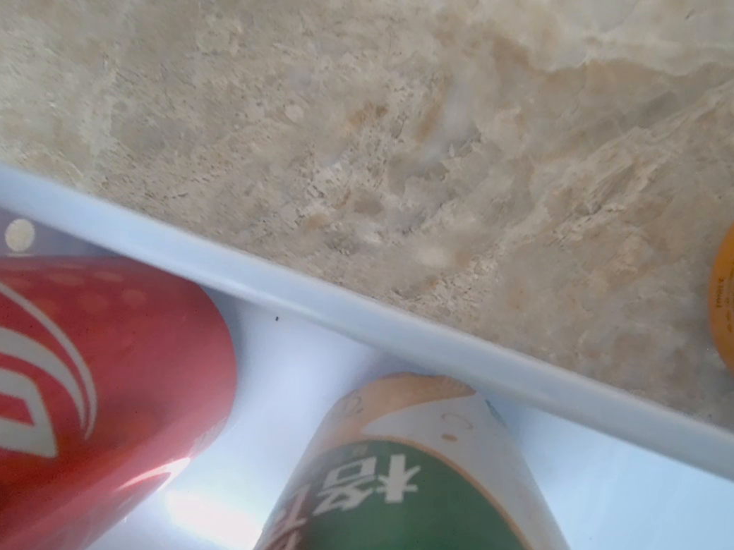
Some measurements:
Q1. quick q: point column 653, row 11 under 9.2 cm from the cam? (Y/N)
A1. N

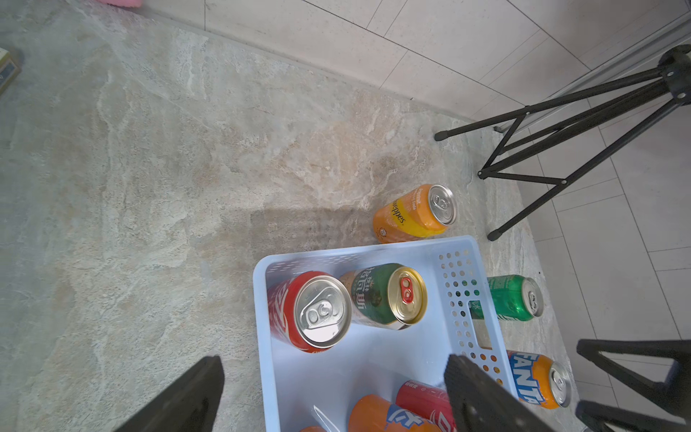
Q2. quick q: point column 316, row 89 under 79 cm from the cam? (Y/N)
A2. Y

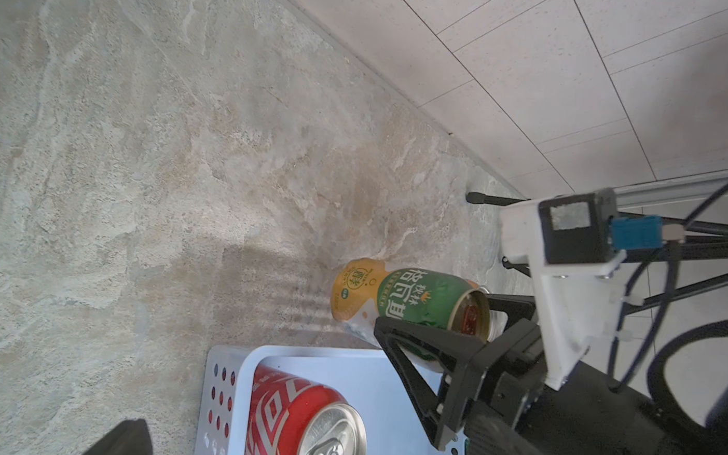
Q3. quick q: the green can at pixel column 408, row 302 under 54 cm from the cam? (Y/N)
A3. Y

